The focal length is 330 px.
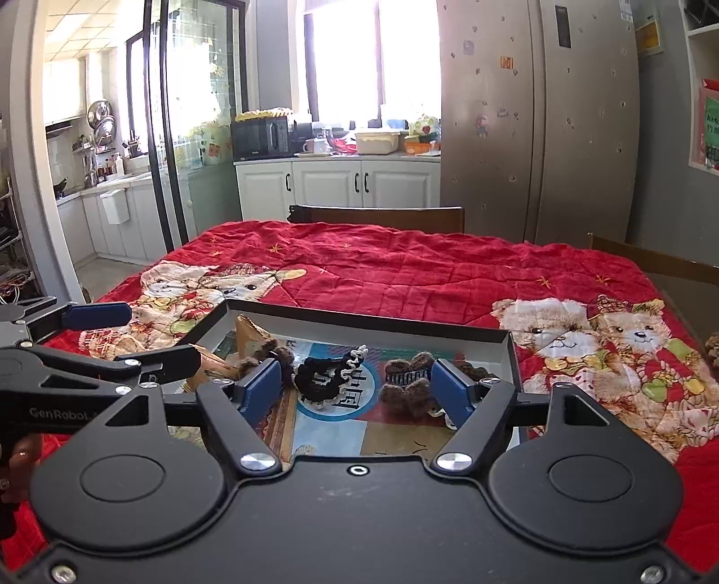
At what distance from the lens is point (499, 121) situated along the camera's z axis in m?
1.17

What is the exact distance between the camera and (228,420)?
0.228 feet

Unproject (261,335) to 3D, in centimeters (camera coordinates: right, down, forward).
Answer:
(-9.3, 5.1, 31.3)

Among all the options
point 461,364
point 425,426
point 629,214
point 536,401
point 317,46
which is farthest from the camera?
point 317,46

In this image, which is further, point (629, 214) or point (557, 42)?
point (629, 214)

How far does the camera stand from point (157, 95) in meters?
1.44

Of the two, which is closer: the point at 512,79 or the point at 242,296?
the point at 242,296

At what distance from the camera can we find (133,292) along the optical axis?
478mm

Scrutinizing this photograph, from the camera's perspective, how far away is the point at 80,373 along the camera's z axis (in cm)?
10.7

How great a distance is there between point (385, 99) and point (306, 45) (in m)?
0.76

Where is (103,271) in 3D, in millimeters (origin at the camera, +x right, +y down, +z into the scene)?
(-2447, -108, 2550)

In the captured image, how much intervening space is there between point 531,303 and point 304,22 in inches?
100.74

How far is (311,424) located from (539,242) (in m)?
1.40

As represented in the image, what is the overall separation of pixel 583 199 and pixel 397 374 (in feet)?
4.51

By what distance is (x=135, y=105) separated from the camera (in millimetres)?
2690

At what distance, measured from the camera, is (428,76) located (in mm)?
1853

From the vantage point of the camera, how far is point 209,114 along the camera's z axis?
6.313 feet

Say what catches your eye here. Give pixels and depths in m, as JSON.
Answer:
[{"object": "brown knitted clip", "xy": [407, 382], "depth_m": 0.259}, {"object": "red quilt", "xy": [405, 265], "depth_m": 0.531}]
